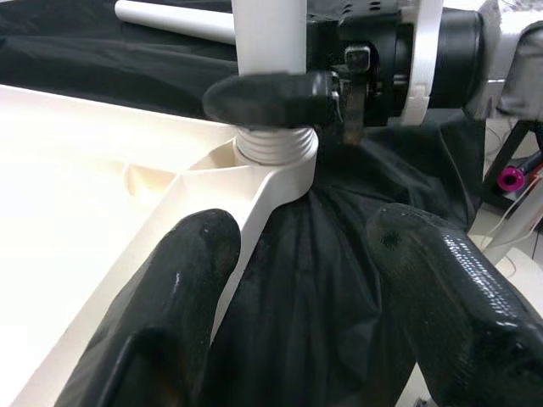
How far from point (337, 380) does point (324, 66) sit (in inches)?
6.45

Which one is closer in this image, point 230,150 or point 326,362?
point 326,362

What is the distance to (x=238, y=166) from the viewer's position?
20.7 centimetres

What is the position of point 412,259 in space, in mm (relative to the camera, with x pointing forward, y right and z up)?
(75, 30, -13)

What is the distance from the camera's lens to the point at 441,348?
0.065m

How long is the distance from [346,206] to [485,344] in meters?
0.184

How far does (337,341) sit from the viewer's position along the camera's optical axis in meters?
0.189

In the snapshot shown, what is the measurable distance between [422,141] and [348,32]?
13.5cm

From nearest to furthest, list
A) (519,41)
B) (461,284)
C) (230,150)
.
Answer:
(461,284) → (519,41) → (230,150)

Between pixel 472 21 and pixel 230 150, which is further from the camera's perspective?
pixel 230 150

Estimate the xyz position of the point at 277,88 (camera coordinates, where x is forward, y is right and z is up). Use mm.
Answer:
(155, 2, 51)

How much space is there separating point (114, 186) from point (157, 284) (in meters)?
0.185

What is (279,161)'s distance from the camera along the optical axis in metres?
0.203

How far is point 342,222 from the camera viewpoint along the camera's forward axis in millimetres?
232

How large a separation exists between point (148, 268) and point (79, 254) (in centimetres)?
15.1

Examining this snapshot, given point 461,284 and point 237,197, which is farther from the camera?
point 237,197

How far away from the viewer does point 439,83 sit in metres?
0.158

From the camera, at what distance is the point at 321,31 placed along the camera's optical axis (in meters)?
0.165

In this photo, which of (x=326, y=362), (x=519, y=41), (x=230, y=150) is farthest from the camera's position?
(x=230, y=150)

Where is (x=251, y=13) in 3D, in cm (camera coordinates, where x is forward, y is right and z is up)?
(14.9, -1.0, 8.1)

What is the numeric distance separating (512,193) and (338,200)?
1.074m

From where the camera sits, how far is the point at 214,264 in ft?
0.260

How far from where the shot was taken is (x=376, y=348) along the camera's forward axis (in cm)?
18.9
